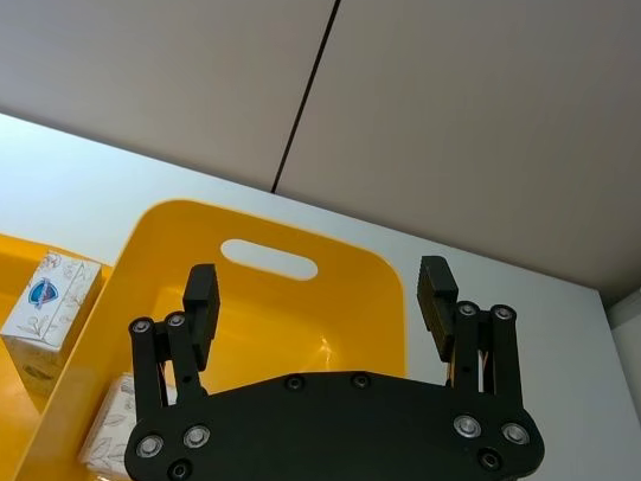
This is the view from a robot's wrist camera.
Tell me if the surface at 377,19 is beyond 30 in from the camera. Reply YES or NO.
NO
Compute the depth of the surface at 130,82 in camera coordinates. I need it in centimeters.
43.6 cm
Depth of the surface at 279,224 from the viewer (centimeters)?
35.4 cm
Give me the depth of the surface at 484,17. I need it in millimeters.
354 mm
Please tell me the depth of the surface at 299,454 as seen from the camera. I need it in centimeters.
10.8 cm
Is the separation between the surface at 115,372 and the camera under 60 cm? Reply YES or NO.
YES
